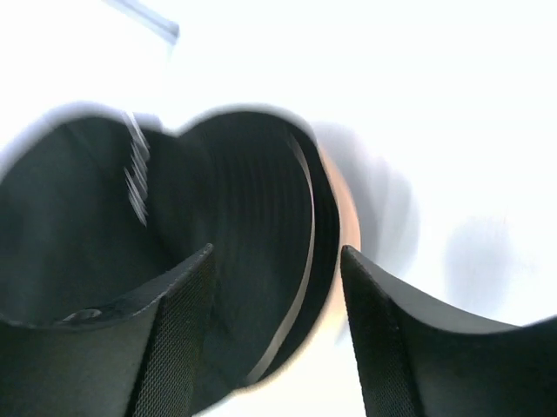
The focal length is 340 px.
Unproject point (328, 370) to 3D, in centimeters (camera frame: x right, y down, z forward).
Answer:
(4.1, 14.9, 31.3)

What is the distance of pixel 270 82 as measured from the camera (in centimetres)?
53.3

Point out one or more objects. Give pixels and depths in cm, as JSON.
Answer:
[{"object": "black hat", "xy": [252, 217], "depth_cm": 26.4}]

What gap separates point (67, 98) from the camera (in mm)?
645

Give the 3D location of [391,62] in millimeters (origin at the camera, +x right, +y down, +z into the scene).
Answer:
(119, -160, 377)

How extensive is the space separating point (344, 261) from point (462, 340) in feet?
0.307

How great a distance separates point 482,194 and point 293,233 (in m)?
0.156

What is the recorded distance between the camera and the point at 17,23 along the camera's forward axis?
0.591 m

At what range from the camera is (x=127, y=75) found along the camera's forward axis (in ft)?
2.352

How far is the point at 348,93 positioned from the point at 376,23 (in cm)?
8.9

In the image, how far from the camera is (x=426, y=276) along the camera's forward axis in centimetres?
28.6

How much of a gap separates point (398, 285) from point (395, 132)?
0.284m

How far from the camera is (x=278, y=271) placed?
24.5cm

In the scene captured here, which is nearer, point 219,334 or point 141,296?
point 141,296

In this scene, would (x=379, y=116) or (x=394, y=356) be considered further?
(x=379, y=116)

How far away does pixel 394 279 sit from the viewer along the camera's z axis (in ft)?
0.345

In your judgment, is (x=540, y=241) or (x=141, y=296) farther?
(x=540, y=241)

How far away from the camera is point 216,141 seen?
12.06 inches
